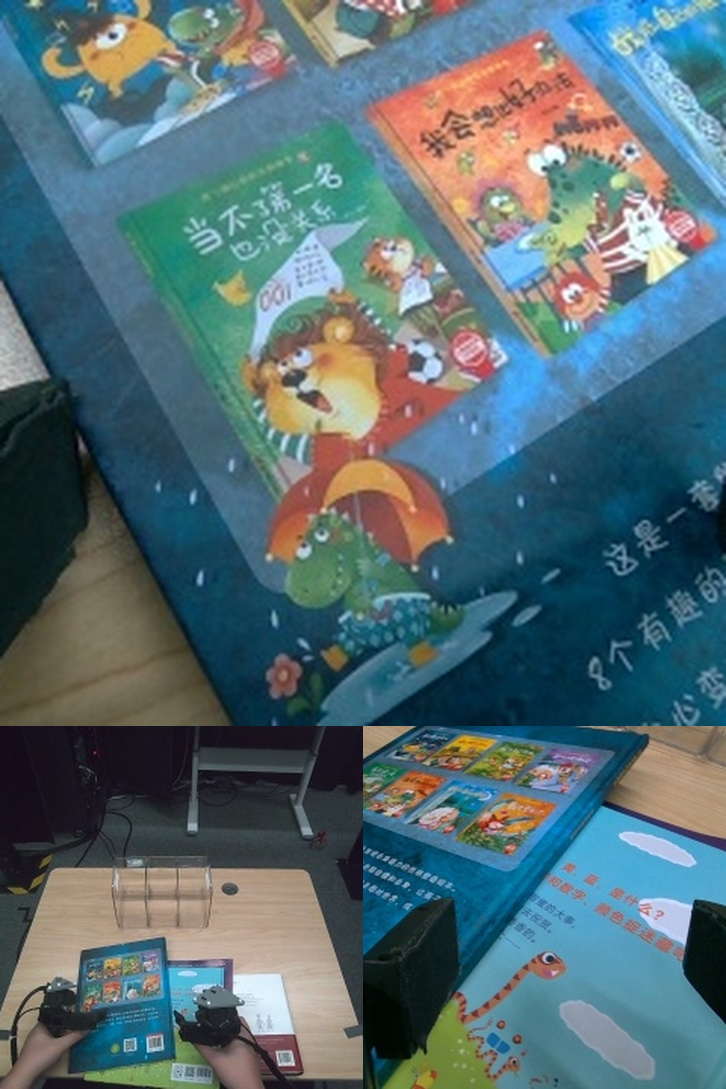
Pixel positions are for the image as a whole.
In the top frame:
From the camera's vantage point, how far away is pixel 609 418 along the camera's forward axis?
0.331 ft

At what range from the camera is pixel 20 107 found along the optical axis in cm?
10.3

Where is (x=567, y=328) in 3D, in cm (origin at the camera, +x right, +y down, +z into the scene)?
(3.2, -0.5, 10.4)

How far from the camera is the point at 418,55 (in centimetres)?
11.8

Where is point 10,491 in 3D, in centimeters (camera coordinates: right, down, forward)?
(-3.7, 1.3, 6.7)

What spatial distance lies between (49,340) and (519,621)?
0.252 feet

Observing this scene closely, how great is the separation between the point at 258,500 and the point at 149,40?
80 millimetres

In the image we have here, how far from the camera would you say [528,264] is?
4.21 inches

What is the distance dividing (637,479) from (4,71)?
119 mm

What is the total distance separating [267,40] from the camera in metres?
0.114

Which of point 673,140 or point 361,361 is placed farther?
point 673,140

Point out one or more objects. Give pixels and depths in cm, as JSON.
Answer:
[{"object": "dark blue hardcover picture book", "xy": [660, 500], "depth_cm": 9.2}]

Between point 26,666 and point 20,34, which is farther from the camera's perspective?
point 20,34

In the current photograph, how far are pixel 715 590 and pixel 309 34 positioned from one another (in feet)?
0.354

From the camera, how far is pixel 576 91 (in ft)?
0.393

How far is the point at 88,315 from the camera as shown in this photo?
95 mm

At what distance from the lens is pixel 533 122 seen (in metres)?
0.116
